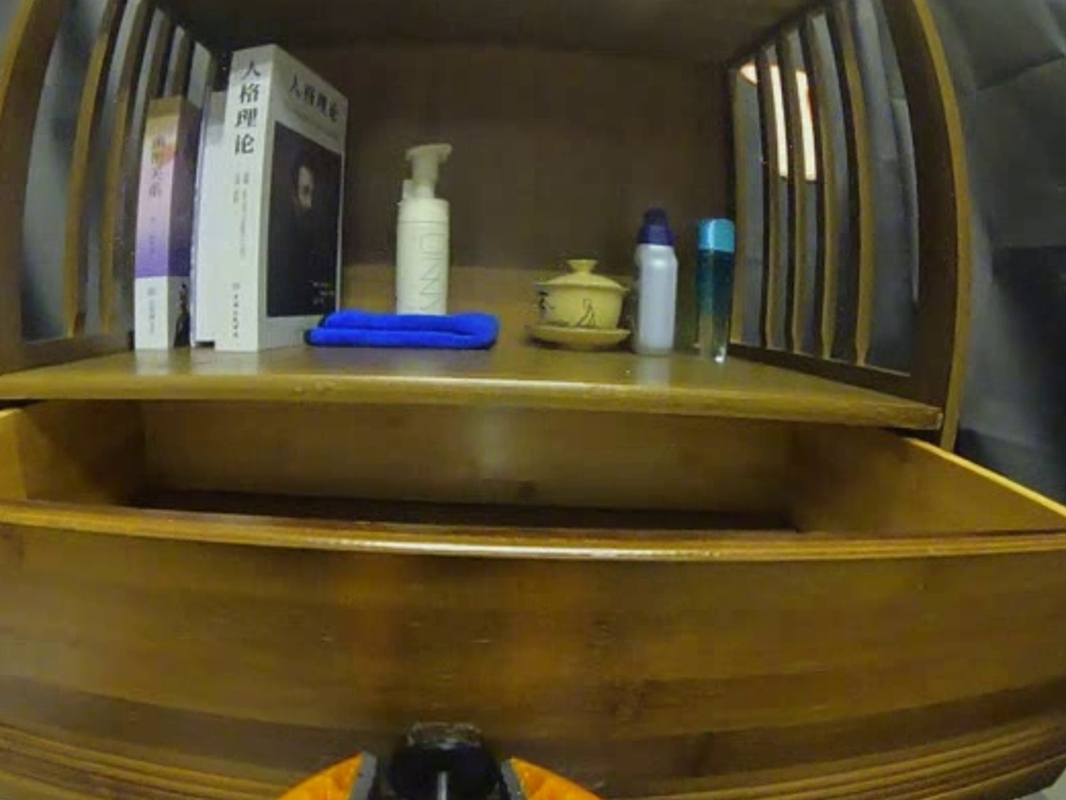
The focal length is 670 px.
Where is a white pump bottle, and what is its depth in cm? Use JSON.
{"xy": [424, 209], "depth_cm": 49.8}
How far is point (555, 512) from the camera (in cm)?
48.1
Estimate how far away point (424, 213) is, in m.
0.500
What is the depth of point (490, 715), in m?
0.153
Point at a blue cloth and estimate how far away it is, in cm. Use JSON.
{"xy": [379, 332], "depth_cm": 48.7}
